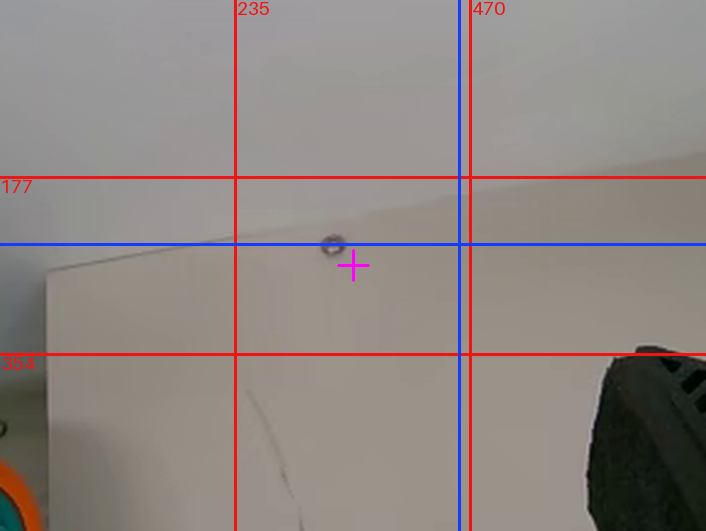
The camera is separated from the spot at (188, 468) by 19.1 inches.
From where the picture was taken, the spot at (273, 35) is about 17.6 inches away.
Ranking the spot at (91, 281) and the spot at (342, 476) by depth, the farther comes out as the spot at (91, 281).
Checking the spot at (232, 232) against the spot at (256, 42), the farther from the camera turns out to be the spot at (232, 232).
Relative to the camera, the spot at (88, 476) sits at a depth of 19.2 inches.
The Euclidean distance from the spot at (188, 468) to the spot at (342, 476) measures 3.1 inches.
